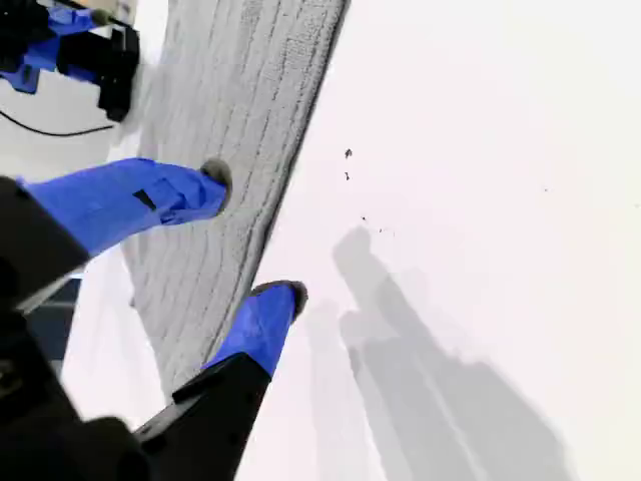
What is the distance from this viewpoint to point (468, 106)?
0.406ft

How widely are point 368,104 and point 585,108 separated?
0.076 metres

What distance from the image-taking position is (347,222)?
158mm

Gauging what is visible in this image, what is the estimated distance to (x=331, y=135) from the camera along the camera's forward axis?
0.175m

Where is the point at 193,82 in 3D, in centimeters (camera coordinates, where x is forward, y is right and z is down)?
(32.3, -9.3, -11.2)

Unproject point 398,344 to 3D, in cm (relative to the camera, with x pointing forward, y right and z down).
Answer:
(13.0, 2.1, 3.0)

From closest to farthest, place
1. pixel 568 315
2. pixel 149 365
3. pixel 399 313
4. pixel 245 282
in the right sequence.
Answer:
pixel 568 315 < pixel 399 313 < pixel 245 282 < pixel 149 365

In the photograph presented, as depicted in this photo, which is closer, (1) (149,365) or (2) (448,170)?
(2) (448,170)

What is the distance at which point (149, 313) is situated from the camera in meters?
0.323

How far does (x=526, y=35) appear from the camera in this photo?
0.369 ft

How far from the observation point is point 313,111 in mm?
187

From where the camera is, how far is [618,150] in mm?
91

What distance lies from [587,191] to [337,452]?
0.343 ft

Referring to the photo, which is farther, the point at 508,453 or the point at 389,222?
the point at 389,222

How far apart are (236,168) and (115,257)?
26.3cm

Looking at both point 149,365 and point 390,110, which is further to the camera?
point 149,365

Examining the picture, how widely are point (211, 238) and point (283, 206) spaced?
72 mm

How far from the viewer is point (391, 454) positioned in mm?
127

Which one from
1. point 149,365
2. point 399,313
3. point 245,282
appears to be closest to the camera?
point 399,313

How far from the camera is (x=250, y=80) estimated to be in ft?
0.779

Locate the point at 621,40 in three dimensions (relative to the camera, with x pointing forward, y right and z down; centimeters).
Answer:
(9.4, 6.2, -4.1)

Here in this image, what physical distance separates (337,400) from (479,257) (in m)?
0.068
